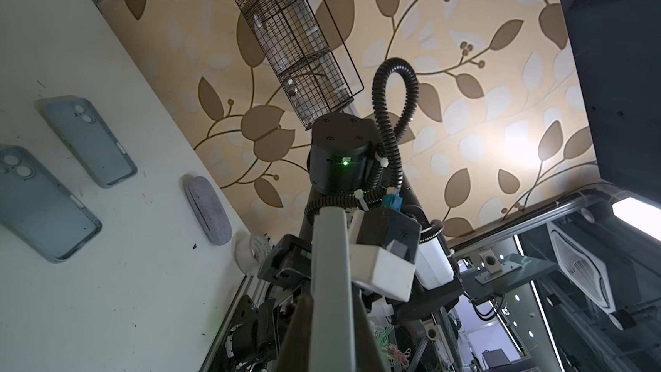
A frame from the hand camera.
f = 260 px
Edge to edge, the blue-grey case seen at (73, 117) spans 2.9 in.
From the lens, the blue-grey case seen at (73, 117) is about 16.8 in away.
